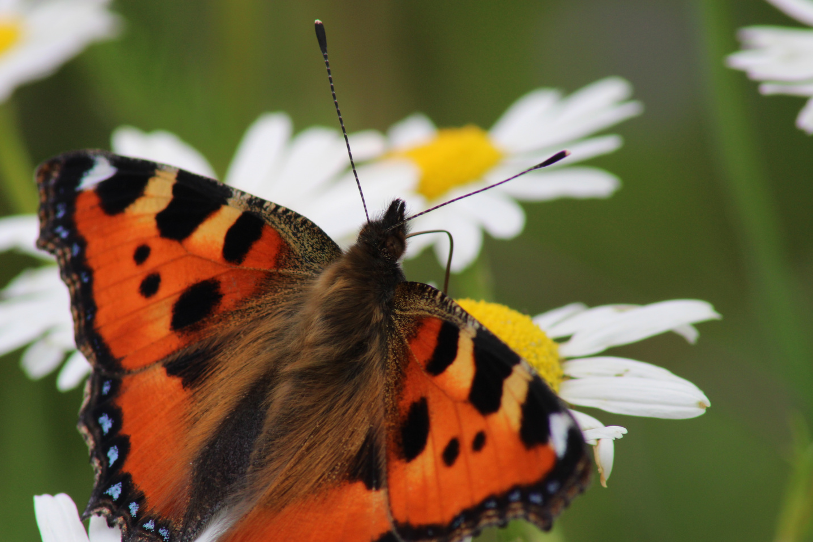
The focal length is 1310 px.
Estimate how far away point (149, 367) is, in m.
0.091
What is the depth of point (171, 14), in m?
0.140
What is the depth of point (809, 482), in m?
0.091
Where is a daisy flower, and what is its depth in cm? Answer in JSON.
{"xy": [250, 171], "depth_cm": 12.2}
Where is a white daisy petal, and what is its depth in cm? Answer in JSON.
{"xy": [636, 325], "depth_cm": 9.3}
